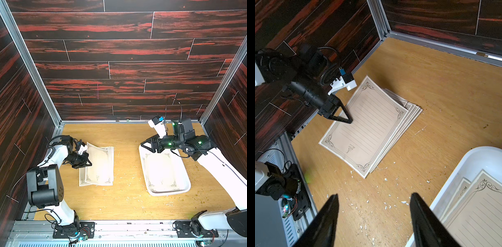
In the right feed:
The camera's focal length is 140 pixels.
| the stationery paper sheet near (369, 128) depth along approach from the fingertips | 37 centimeters |
